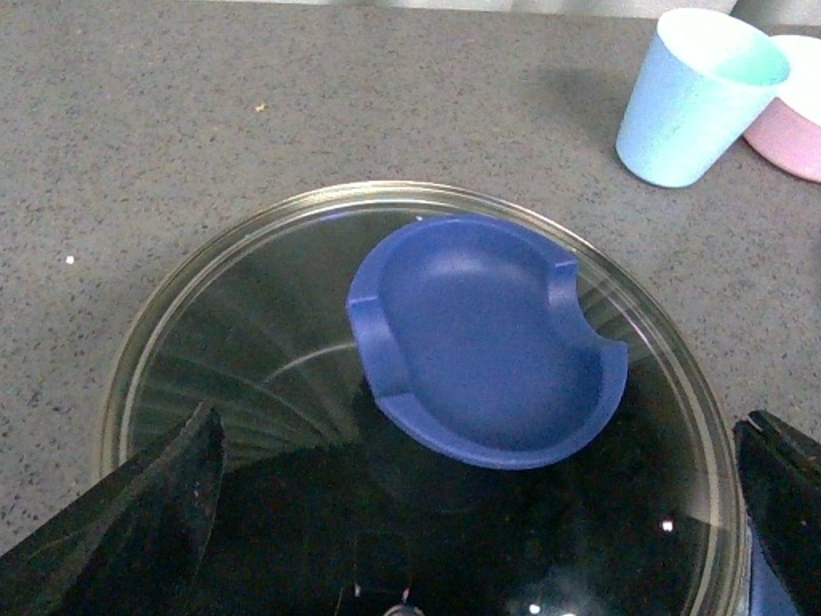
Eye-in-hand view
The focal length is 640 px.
Need depth of the lid knob at (x=485, y=343) from the camera. Use inches. Round it.
=> 5 inches
